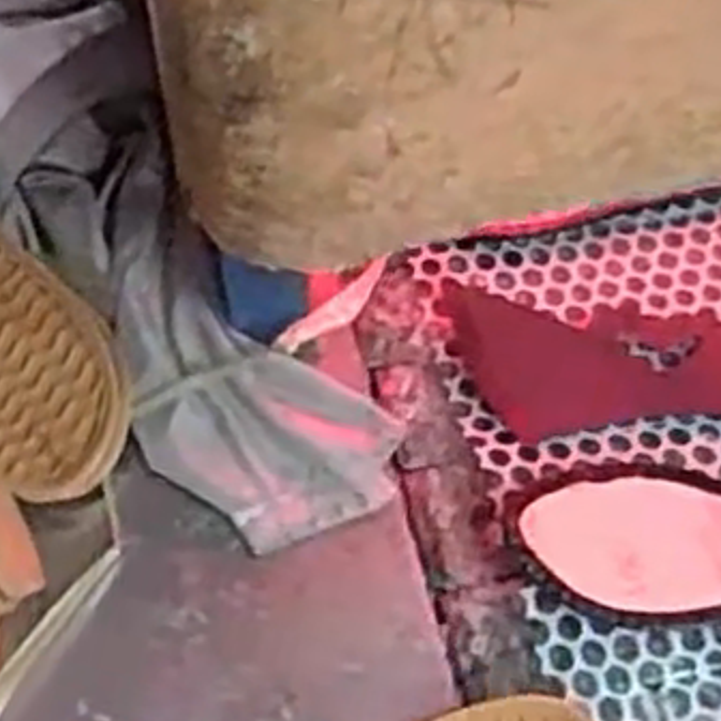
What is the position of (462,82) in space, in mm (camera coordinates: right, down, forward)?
(40, -110, 569)

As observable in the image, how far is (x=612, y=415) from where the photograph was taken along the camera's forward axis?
2.416 feet

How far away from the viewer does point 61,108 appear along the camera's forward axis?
74.0 cm

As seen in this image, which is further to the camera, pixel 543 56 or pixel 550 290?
pixel 550 290

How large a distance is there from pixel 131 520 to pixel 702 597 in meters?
0.265

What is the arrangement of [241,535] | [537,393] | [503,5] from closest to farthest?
[503,5]
[241,535]
[537,393]

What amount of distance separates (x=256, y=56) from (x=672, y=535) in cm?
30.1

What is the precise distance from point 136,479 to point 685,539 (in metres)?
0.258

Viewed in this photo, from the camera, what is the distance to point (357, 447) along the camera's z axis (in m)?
0.692

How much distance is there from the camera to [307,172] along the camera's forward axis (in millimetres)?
588

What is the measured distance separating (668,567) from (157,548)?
235 millimetres

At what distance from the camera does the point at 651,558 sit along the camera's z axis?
2.198 feet

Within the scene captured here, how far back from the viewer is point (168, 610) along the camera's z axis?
25.62 inches

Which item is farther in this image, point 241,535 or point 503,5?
point 241,535

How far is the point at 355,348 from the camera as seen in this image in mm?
748

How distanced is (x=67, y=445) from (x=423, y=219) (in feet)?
0.658

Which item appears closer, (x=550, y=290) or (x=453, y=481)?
(x=453, y=481)

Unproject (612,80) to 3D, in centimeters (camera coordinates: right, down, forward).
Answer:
(10.2, -11.4, 58.5)

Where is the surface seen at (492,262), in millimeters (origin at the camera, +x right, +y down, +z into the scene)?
(72, -54, 794)

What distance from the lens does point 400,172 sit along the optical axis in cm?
59.9

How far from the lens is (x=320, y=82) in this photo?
21.61 inches

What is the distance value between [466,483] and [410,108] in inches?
8.52

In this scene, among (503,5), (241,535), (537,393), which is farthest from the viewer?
(537,393)
